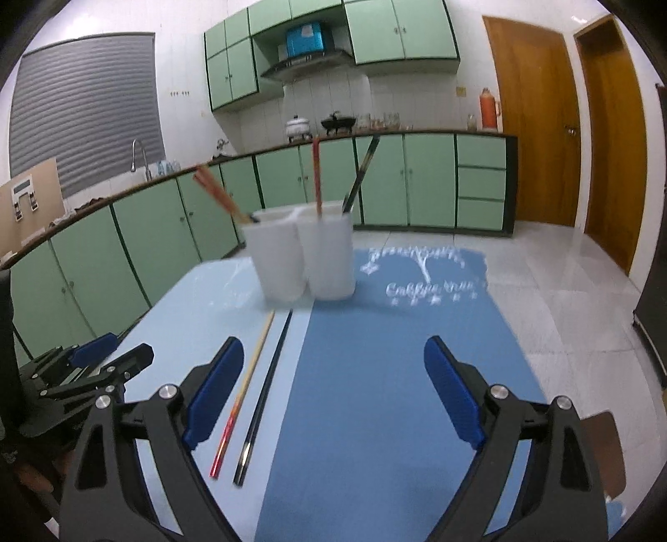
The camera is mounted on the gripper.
| pixel (250, 105) distance to camera | 2.24 m |
| point-to-point distance the counter @ (375, 375)–the white holder @ (309, 254) | 0.18 m |
| the white holder @ (309, 254) depth from viewpoint | 0.33 m |
| the counter @ (375, 375) distance to camera | 0.24 m |
| pixel (273, 333) depth value | 0.31 m |
